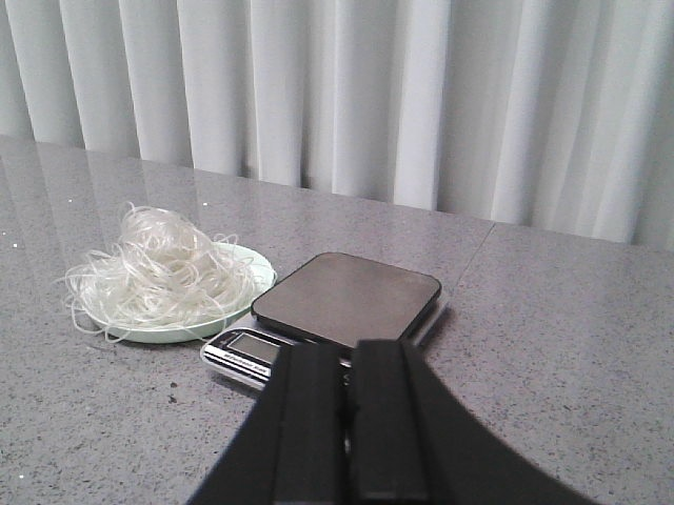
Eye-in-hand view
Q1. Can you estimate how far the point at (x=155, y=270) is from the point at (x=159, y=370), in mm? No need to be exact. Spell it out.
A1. Ninety-three millimetres

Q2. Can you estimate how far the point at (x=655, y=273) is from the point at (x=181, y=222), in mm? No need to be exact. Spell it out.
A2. Five hundred thirty-two millimetres

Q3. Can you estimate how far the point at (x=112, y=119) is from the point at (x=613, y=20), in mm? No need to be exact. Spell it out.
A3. Nine hundred one millimetres

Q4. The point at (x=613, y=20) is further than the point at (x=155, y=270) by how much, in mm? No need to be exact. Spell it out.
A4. One hundred fifty-one millimetres

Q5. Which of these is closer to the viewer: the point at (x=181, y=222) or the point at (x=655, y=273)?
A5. The point at (x=181, y=222)

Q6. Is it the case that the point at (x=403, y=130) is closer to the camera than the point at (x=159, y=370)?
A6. Nope

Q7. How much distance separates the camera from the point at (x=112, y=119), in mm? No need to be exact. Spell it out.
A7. One thousand sixty-six millimetres

